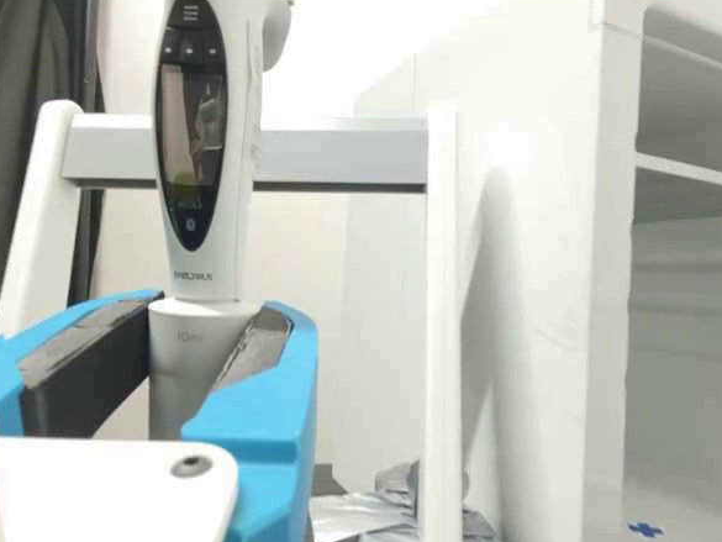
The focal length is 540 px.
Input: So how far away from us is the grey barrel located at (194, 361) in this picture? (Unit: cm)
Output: About 12.4 centimetres
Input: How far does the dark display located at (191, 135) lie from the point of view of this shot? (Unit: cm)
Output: About 11.8 centimetres
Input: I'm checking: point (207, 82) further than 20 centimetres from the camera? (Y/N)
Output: N
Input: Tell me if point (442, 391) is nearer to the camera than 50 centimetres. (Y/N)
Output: Y
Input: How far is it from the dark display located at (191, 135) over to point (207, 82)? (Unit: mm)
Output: About 12 millimetres
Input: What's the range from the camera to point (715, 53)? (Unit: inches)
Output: About 14.7 inches
